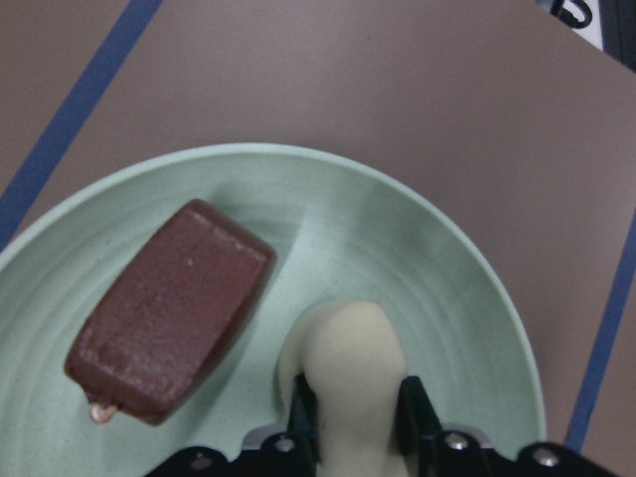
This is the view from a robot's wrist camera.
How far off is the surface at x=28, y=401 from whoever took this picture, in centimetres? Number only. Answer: 14.3
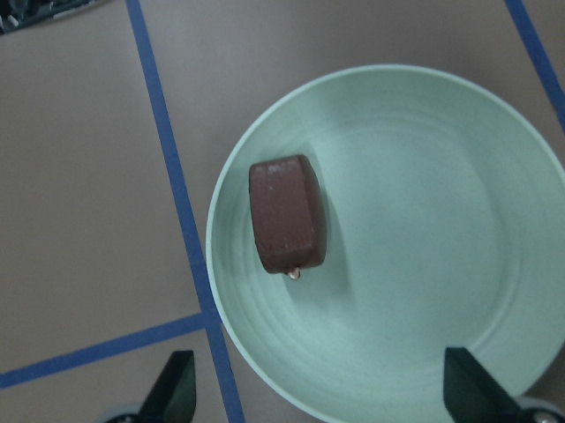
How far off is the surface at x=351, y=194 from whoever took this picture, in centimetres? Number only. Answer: 24.8
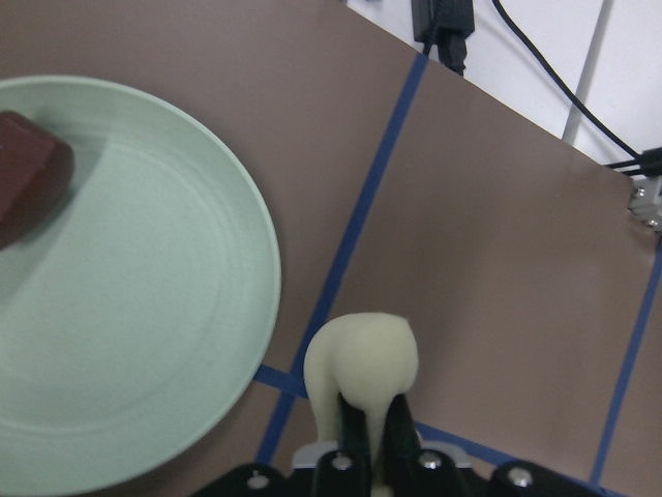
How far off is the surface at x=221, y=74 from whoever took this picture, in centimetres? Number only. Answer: 28.6
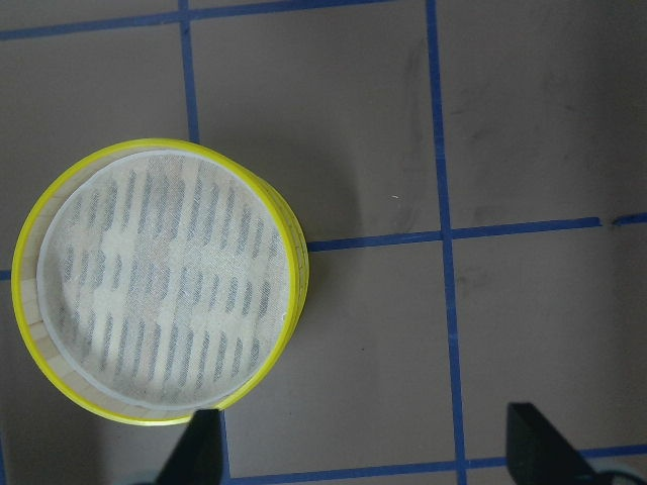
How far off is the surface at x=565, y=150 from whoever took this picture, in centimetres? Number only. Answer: 46.0
